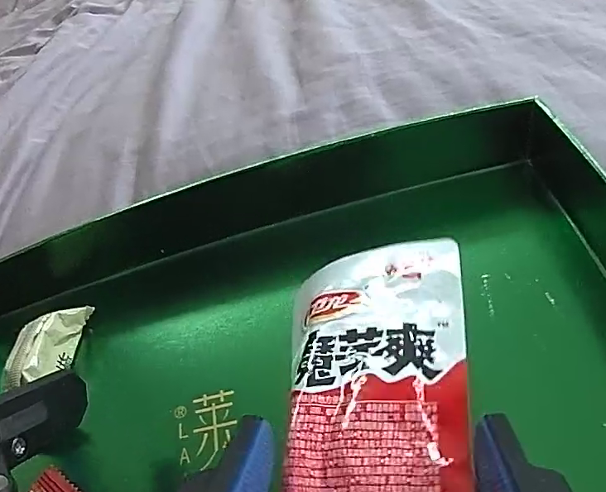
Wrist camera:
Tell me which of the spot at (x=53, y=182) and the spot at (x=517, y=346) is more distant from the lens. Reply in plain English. The spot at (x=53, y=182) is deeper.
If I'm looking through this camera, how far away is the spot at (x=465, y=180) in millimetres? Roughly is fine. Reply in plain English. I'd estimate 206 millimeters.
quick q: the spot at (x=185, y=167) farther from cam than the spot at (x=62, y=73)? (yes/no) No
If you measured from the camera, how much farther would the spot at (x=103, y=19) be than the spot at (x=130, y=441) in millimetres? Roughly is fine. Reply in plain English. 383 millimeters, approximately.
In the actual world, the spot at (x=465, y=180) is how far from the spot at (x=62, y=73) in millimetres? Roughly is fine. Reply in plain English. Approximately 392 millimeters.
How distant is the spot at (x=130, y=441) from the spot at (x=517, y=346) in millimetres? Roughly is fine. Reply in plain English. It comes to 135 millimeters.
